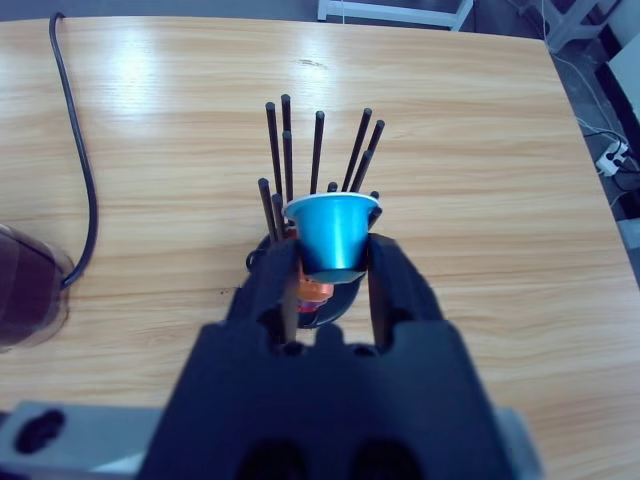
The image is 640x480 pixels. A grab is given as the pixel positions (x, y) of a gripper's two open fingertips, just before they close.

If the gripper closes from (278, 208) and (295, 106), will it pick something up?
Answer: Yes

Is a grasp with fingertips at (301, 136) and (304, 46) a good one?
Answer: No

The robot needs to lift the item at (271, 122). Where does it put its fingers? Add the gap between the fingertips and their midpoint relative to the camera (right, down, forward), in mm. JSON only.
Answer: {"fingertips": [[249, 153], [311, 153]], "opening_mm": 33, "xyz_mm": [-25, -53, 157]}

